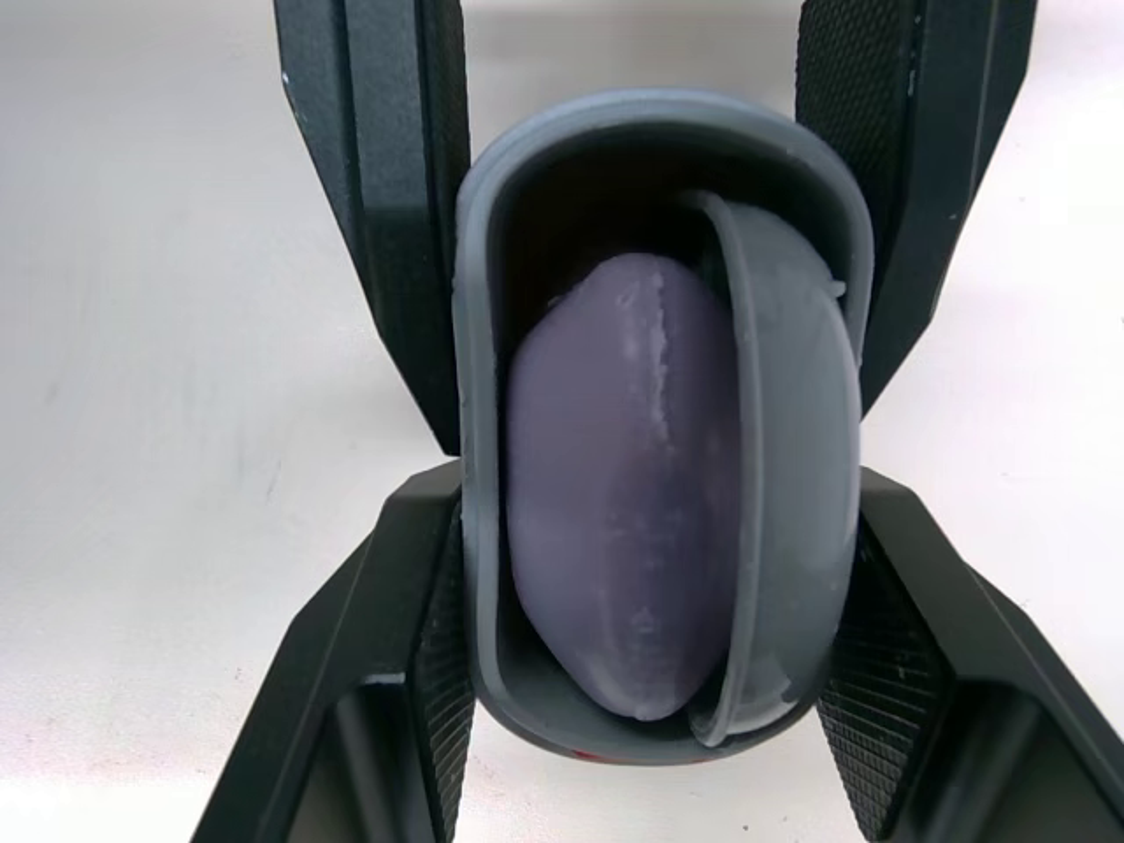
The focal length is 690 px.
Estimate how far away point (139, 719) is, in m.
0.132
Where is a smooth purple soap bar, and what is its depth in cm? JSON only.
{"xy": [606, 510], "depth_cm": 5.7}
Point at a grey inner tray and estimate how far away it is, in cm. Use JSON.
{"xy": [782, 457], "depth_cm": 5.5}
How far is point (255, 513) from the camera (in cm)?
13.3
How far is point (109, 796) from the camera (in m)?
0.132
